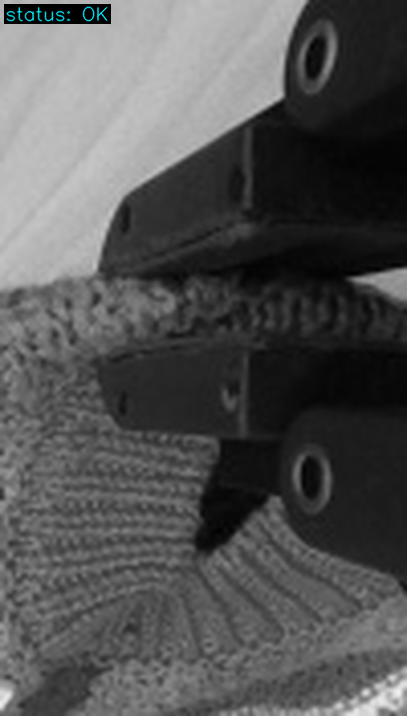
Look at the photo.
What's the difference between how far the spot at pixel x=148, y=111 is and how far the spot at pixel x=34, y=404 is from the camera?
7.7 cm
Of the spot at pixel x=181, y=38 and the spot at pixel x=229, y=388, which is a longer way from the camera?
The spot at pixel x=181, y=38
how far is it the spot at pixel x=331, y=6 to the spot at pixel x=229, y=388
3.1 cm
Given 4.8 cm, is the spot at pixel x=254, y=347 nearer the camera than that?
No
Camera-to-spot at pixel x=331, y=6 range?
6.9 cm
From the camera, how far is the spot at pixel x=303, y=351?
7.6 cm
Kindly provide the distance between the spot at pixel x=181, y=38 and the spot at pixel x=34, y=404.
10.7 cm
